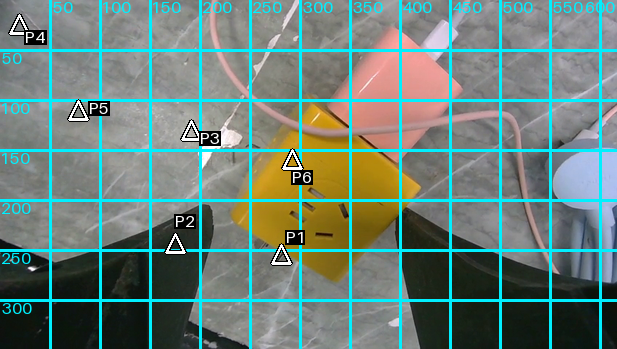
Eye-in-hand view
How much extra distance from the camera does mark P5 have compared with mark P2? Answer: I'd say 5.8 cm.
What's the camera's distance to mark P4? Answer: About 15.3 cm from the camera.
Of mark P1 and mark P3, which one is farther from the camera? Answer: I'd go with mark P1.
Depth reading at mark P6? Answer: Approximately 12.4 cm.
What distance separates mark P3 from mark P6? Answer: I'd say 8.1 cm.
